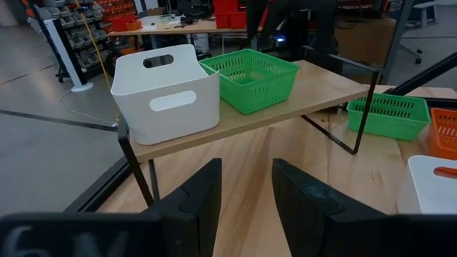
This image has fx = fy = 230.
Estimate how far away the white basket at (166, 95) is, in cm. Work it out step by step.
Actual size ~ 12.3 cm
Edges: (117, 103), (218, 83)
Apparent size = sqrt((218 - 117)**2 + (103 - 83)**2) = 103 px
Depth = focal length * actual size / apparent size = 230 * 12.3 / 103 = 27.5 cm
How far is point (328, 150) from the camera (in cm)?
49.3
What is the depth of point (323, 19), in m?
0.513
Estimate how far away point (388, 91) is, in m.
0.568
